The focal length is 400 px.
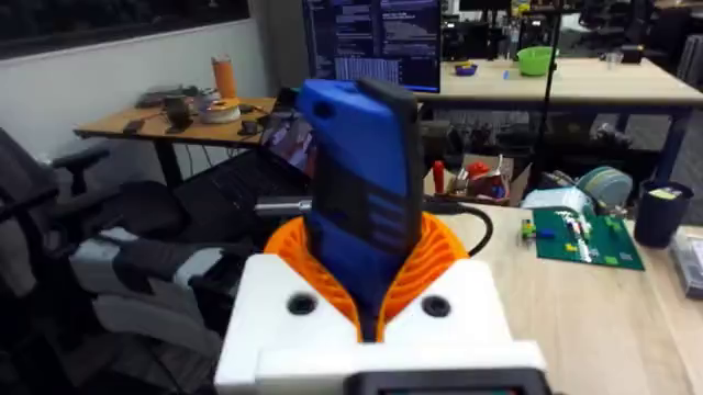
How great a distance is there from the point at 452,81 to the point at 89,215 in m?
1.859

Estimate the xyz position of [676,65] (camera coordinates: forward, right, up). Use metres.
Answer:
(4.538, 3.619, 1.438)

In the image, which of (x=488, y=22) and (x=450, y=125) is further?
(x=488, y=22)

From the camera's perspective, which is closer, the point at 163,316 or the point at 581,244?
the point at 163,316

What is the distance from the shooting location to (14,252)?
1896 millimetres

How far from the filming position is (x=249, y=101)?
2137 mm

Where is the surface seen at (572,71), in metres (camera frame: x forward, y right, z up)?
(2.301, 1.242, 0.691)

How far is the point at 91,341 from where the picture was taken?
177.3 cm

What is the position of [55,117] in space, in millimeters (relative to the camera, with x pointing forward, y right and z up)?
(1974, -1479, 366)

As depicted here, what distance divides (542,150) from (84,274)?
2134mm

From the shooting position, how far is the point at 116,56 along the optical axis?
2254 millimetres

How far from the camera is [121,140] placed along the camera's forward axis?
2.339m

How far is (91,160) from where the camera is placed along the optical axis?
1.912 meters

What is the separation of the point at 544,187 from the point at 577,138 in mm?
1492

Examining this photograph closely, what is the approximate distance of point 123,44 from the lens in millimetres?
2291

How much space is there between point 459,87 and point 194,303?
2048 mm

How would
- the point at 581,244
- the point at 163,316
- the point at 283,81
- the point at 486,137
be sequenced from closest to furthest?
the point at 163,316
the point at 581,244
the point at 486,137
the point at 283,81

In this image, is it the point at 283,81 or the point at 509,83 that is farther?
the point at 283,81

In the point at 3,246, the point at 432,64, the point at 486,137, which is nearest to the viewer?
the point at 432,64

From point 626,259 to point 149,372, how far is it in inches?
67.13

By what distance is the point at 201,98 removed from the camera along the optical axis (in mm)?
1921

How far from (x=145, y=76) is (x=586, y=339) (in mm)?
2631

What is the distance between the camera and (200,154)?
9.467 feet
